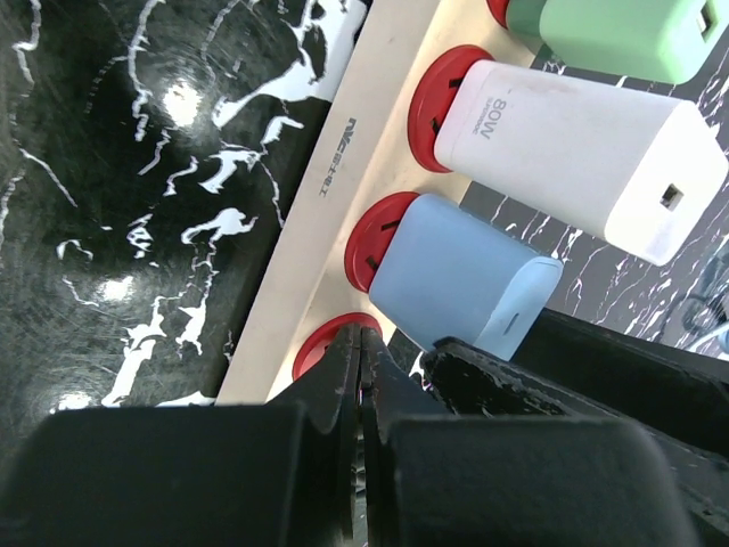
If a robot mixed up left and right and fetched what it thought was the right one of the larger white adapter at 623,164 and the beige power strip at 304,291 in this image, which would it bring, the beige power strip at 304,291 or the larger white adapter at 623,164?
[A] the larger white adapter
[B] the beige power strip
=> B
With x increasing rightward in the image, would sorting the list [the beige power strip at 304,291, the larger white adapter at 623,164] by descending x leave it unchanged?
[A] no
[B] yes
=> A
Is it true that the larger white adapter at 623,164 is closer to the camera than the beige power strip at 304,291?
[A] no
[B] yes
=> B
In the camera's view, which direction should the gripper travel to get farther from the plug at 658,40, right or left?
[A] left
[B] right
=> A
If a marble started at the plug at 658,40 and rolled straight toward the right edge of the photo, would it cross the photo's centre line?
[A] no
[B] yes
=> A
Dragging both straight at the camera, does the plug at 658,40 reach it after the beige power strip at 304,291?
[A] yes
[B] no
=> B
